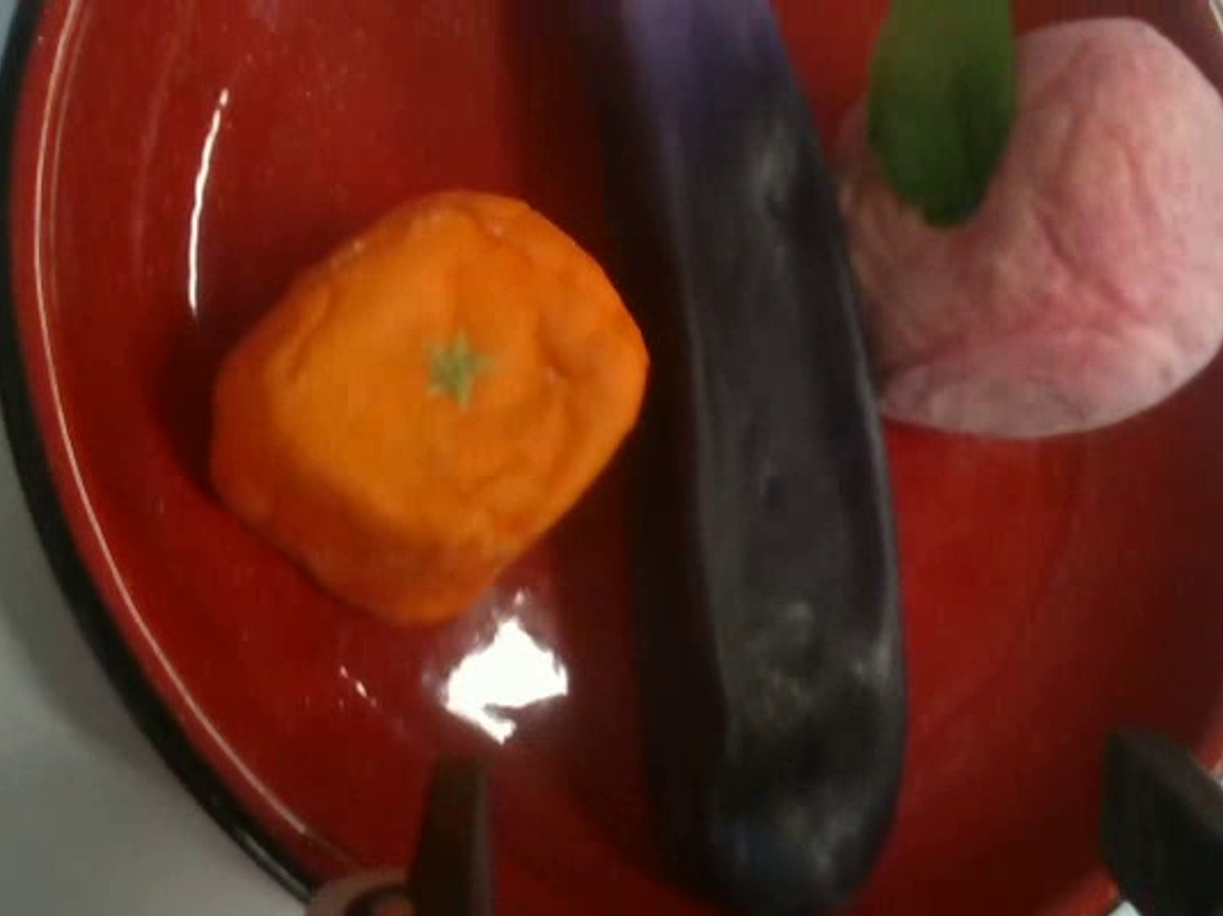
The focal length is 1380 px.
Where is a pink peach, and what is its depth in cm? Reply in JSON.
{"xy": [1093, 253], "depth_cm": 21.6}
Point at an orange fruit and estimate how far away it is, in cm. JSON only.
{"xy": [429, 401], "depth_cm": 18.9}
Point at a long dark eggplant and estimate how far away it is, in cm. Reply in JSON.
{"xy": [772, 527], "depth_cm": 21.9}
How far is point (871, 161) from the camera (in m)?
0.244
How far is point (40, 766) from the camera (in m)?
0.213
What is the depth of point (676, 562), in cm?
22.0
